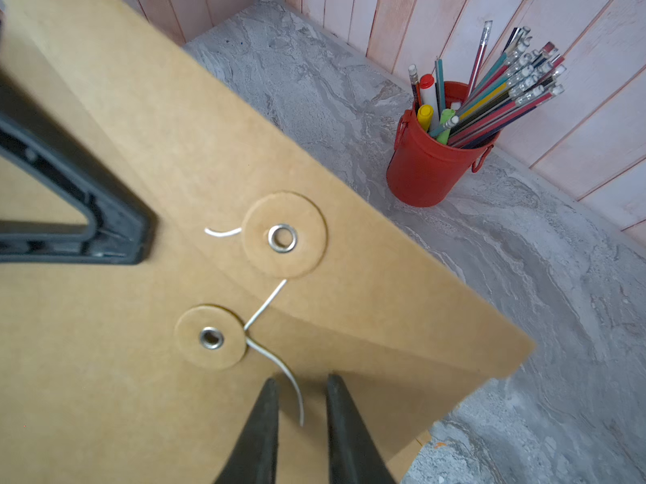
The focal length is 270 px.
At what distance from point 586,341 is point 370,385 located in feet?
1.303

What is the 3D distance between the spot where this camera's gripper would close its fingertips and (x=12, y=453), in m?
0.139

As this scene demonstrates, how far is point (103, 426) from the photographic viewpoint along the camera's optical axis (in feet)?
0.345

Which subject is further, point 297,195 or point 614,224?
point 614,224

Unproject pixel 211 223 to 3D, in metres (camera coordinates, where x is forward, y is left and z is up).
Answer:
(0.077, 0.033, 0.005)

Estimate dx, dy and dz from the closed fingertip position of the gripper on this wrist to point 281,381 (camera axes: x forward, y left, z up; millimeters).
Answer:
(1, 9, 3)

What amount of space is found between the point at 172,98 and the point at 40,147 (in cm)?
3.3

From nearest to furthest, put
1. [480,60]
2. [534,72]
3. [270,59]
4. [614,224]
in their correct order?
[534,72], [480,60], [614,224], [270,59]

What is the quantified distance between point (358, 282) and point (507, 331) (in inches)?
1.95

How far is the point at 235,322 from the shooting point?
88mm

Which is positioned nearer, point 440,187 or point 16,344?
point 16,344

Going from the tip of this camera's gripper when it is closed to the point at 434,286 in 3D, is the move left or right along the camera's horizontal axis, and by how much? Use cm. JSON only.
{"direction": "right", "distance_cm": 4.0}

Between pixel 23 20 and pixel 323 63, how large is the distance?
529mm

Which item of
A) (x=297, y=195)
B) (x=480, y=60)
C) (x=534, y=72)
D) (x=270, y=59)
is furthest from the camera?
(x=270, y=59)

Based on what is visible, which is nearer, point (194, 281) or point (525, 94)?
point (194, 281)

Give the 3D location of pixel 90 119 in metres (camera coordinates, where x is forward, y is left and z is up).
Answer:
(0.067, 0.061, 0.030)

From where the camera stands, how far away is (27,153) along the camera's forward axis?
6.4 centimetres

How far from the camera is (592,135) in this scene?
38.9cm

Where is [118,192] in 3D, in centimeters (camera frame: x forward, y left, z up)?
(7.2, 5.7, 1.3)

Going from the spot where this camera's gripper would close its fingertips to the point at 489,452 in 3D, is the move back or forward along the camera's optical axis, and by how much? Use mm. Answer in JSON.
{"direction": "forward", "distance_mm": 205}

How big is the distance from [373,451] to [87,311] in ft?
0.327

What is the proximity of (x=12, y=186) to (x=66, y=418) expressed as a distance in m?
0.091

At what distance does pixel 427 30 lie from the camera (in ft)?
1.449

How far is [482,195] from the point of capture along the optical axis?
417 millimetres

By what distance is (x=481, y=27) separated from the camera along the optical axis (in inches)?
15.56

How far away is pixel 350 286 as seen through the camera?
0.086 meters

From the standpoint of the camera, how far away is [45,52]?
60 mm
